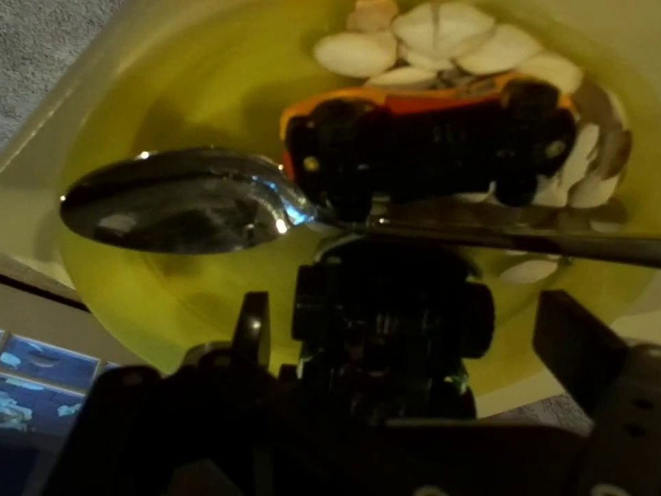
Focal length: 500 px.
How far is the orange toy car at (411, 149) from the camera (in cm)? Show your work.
True span ≈ 7.1 cm
Edges: (284, 161), (576, 134)
Span in pixels = √((576 − 284)² + (161 − 134)²) = 293 px
Distance = focal length × true span ÷ span in pixels = 500 × 7.1 ÷ 293 = 12.1 cm
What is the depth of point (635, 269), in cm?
17.2
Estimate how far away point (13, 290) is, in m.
2.030
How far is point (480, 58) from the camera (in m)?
0.116
